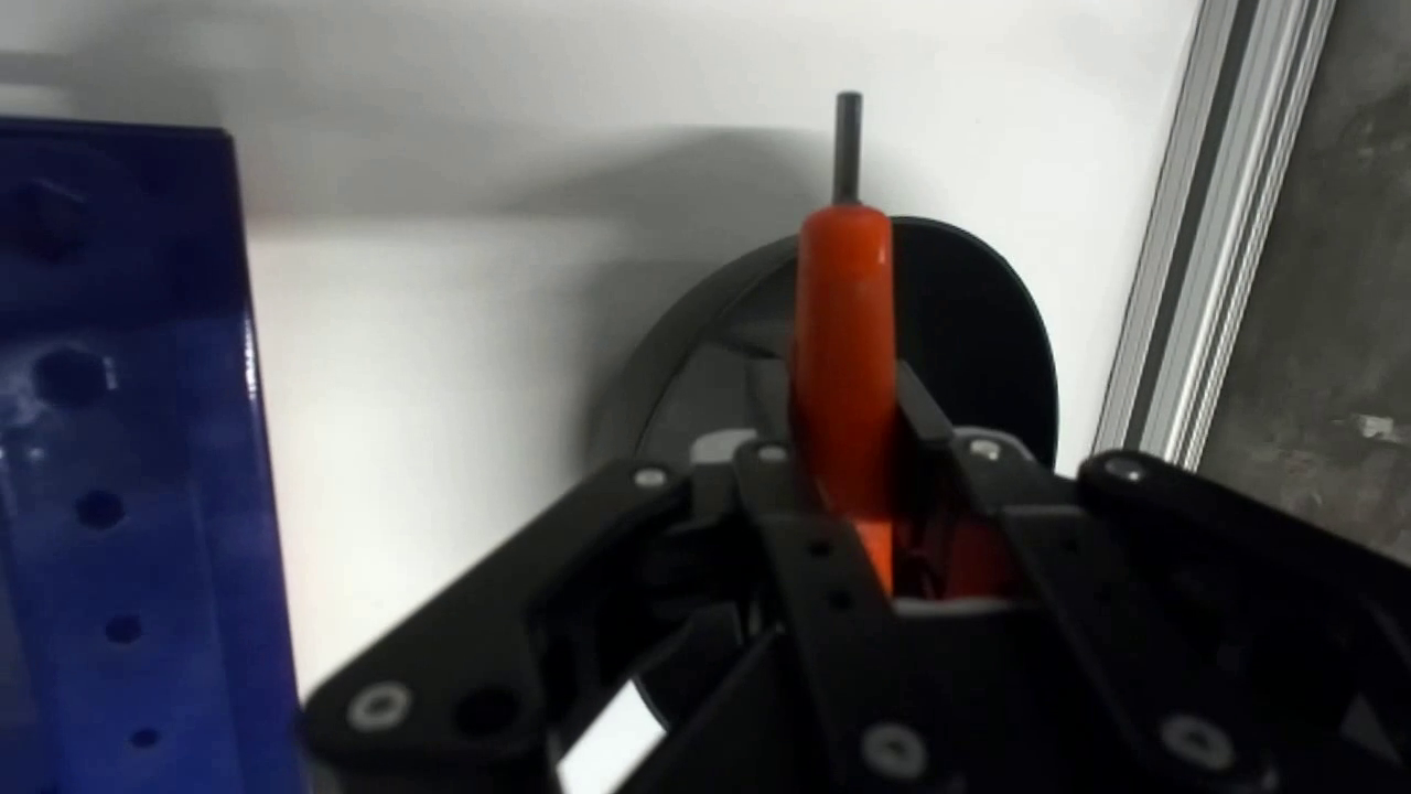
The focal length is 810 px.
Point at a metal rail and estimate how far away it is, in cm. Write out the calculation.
Position in the image: (1202, 222)
Edges: (1151, 208), (1265, 241)
Apparent size = √((1265 − 1151)² + (241 − 208)²) = 119 px
Real size ≈ 6.5 cm
Depth = focal length × real size / apparent size = 810 × 6.5 / 119 = 44.2 cm
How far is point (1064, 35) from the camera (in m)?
0.369
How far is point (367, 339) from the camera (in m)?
0.252
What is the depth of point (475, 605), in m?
0.092
